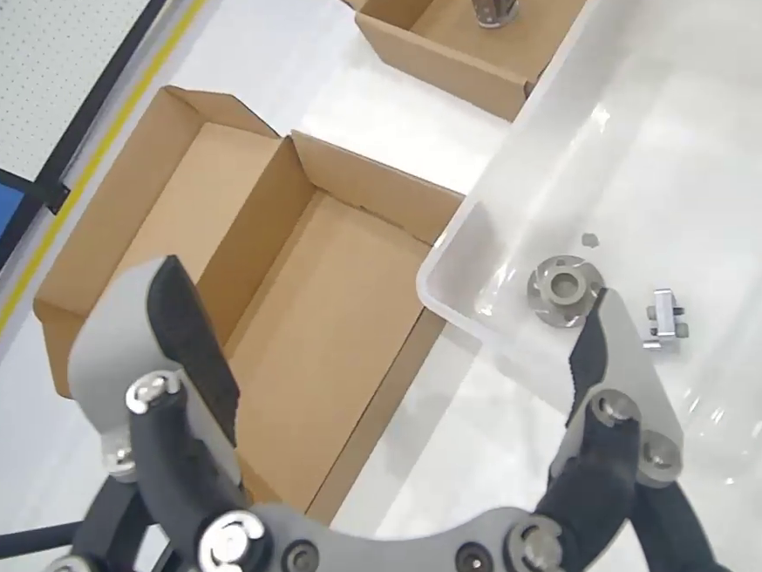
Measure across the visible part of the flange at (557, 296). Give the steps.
Real span ≈ 5.3 cm
Endpoints: (545, 322), (578, 257)
Apparent span = √((578 - 545)² + (322 - 257)²) = 73 px
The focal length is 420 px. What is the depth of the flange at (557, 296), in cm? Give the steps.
Distance from the camera = focal length × real span / apparent span = 420 × 5.3 / 73 = 30.5 cm
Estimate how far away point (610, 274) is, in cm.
30.6
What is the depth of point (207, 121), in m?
0.512
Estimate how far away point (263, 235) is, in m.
0.430
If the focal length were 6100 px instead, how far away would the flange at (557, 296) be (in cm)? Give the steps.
Distance from the camera = focal length × real span / apparent span = 6100 × 5.3 / 73 = 442.9 cm
